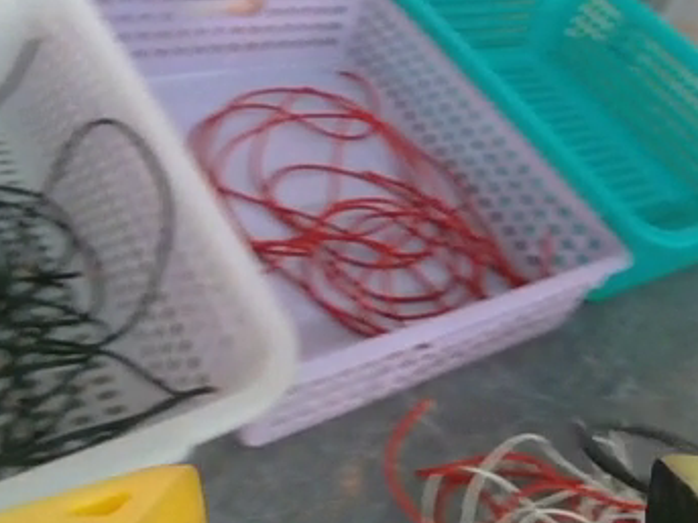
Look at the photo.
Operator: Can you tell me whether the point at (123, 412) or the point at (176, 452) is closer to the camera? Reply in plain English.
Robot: That would be the point at (176, 452).
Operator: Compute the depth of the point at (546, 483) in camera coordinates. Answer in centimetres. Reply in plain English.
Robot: It's about 44.3 cm away.
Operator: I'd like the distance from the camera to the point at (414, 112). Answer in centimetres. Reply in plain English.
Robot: 62.3 cm.
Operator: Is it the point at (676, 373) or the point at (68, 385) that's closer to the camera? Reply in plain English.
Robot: The point at (68, 385), I think.
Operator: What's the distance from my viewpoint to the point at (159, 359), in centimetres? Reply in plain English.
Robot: Close to 39.9 cm.
